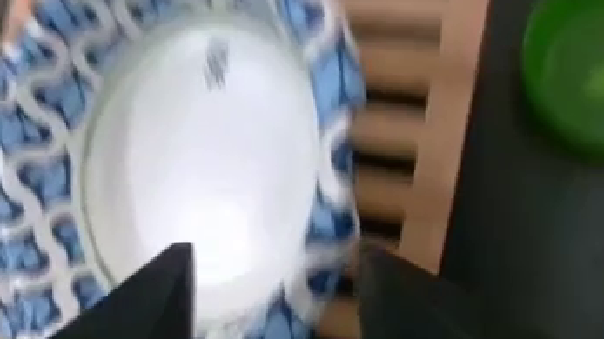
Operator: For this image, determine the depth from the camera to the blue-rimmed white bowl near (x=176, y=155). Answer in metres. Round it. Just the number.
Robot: 0.25
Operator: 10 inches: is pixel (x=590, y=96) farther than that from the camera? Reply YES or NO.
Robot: YES
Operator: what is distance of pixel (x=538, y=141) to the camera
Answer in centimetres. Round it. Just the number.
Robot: 39
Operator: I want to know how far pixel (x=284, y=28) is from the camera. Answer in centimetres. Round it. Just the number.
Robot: 21
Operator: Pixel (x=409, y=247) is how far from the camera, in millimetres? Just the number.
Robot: 232
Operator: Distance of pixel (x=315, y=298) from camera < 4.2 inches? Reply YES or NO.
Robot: NO
